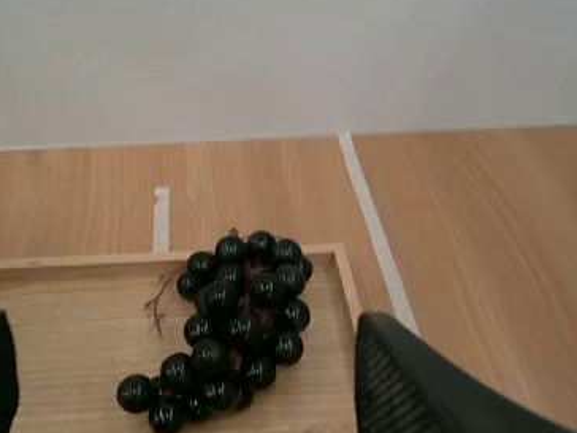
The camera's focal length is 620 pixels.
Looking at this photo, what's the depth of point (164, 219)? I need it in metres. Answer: 0.476 metres.
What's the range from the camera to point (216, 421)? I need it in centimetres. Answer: 35.7 centimetres.
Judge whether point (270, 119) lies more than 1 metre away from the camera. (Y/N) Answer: N.
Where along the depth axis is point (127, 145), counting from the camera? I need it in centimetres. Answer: 53.7 centimetres.
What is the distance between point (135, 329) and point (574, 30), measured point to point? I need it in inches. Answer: 16.9 inches.
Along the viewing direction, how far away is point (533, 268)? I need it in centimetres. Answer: 46.2 centimetres.
